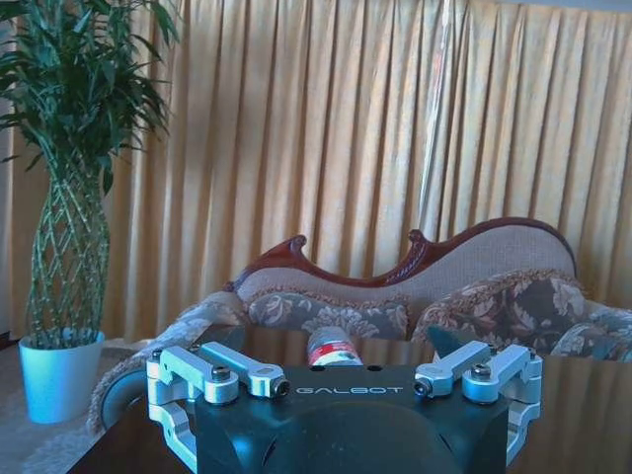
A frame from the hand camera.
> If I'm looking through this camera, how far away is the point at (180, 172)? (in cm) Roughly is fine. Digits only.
237
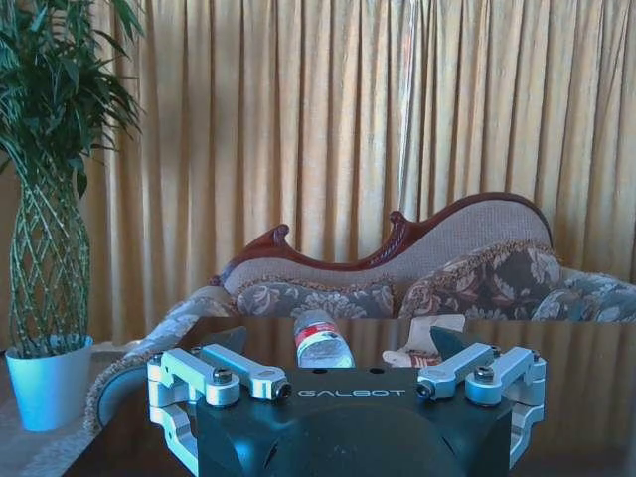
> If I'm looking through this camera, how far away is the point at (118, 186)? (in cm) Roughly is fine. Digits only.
234
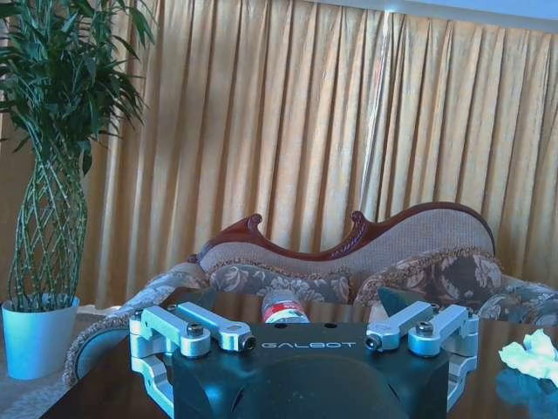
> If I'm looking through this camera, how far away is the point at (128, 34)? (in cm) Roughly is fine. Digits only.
230
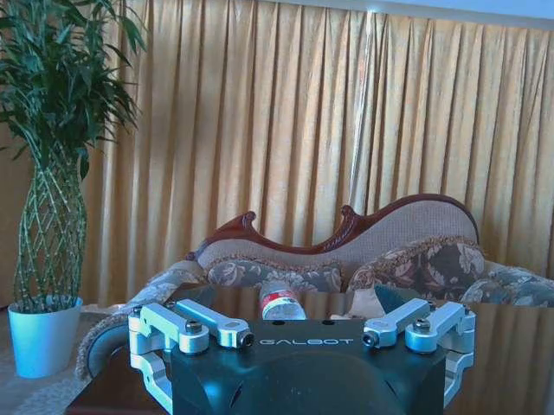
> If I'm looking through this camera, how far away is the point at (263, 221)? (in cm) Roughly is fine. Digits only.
250
